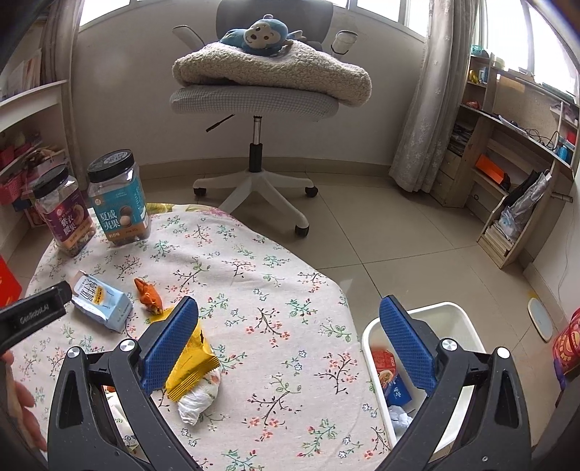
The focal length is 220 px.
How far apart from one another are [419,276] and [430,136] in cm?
80.9

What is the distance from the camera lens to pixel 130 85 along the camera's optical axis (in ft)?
2.38

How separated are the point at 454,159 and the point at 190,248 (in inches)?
59.33

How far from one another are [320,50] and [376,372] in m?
0.96

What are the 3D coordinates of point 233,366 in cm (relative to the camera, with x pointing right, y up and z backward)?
(-6.5, -15.0, -22.1)

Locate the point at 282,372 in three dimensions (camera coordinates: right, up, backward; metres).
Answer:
(-0.008, -0.155, -0.223)

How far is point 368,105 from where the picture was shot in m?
1.11

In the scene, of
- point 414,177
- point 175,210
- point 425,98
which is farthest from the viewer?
point 414,177

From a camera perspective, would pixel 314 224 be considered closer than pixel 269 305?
No

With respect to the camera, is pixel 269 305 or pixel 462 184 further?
pixel 462 184

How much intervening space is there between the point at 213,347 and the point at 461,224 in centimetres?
148.2

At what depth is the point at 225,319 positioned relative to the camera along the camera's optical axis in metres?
0.27

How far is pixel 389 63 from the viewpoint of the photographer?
0.94m

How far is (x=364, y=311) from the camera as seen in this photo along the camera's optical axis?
607 millimetres

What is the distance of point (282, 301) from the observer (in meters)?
0.30

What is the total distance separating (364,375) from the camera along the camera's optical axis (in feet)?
0.73

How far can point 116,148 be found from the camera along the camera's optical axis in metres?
0.91

